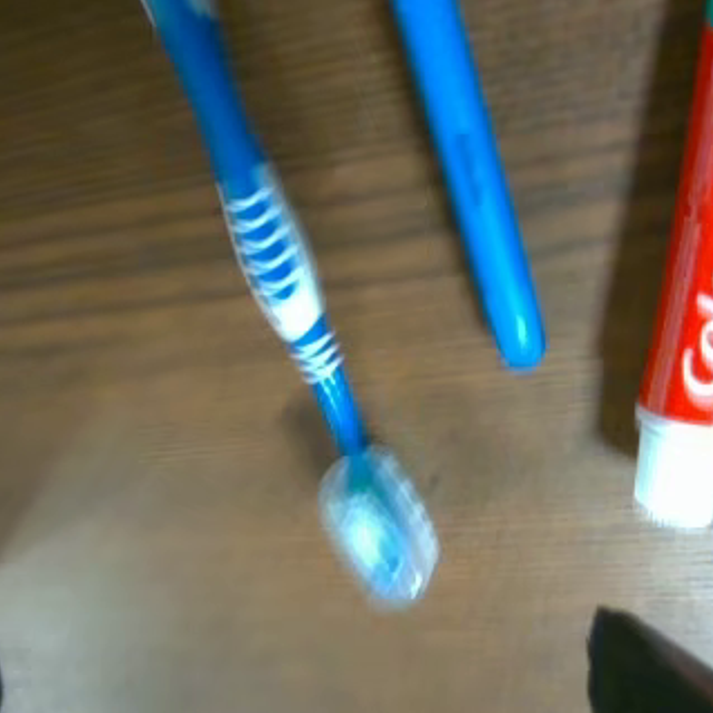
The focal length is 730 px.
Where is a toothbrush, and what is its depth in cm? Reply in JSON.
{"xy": [508, 267], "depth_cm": 15.2}
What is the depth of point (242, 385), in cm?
19.1
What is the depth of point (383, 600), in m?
0.205
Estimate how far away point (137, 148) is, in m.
0.174
